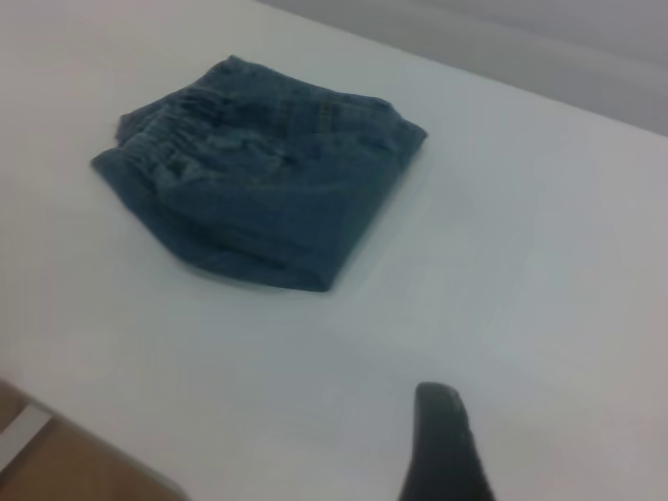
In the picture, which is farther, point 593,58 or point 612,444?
point 593,58

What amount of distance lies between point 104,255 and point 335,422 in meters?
0.248

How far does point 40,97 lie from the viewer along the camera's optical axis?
2.292ft

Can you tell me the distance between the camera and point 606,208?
0.624 meters

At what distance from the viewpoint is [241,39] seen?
0.808 metres

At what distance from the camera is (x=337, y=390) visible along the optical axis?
0.472 m

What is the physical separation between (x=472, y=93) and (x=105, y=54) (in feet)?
1.433

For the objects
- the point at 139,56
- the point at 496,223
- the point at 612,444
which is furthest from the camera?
the point at 139,56

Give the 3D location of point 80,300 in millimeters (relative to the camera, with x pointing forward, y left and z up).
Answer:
(516, 200, -35)

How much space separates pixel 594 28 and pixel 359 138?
33.2cm

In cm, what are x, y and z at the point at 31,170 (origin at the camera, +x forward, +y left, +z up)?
(62.2, 28.8, 8.3)

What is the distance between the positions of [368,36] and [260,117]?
31.6cm

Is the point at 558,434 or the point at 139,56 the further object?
the point at 139,56

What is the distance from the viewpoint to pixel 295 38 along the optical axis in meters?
0.819

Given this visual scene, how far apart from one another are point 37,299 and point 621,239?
51.4cm

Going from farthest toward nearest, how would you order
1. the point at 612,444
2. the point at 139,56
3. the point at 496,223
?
the point at 139,56, the point at 496,223, the point at 612,444

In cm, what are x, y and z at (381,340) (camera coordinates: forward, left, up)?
(50.4, -4.2, -6.7)

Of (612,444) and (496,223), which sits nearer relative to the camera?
(612,444)

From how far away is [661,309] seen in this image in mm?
540

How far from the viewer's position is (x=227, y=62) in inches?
28.58

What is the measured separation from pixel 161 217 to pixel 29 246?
113mm

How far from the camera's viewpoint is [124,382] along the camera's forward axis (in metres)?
0.469

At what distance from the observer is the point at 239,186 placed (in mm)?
575
